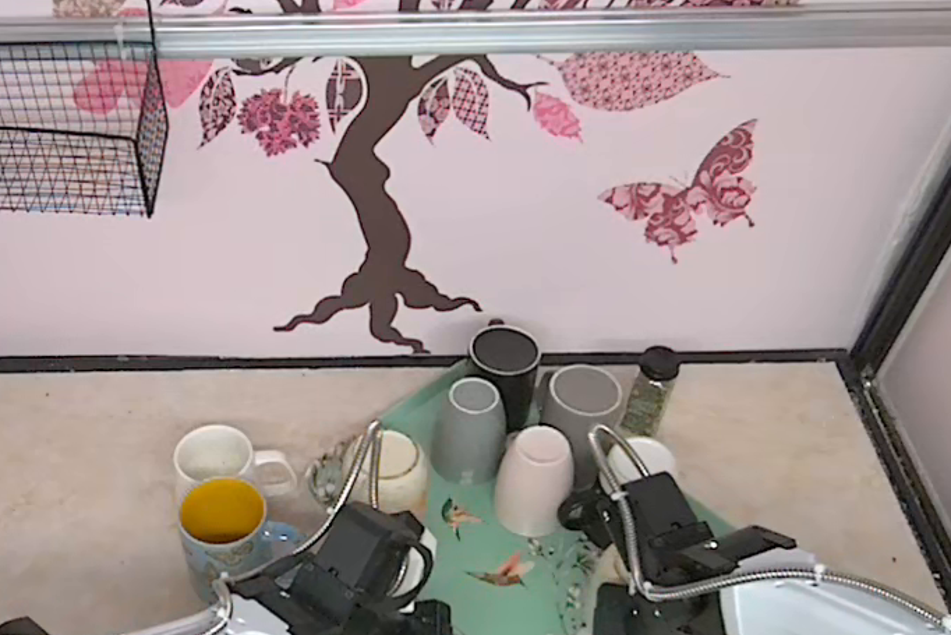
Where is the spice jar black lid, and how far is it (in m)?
(644, 409), 1.126 m
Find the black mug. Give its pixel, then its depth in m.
(505, 352), 1.111 m
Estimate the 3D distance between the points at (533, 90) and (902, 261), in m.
0.494
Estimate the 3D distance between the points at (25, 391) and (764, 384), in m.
0.894
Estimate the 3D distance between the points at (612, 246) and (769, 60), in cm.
24.8
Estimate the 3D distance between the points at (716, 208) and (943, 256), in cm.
25.6
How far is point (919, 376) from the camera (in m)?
1.197
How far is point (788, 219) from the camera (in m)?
1.167
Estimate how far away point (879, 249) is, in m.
1.193
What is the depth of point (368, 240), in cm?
116.4
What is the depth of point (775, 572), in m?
0.632
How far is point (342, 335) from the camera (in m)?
1.243
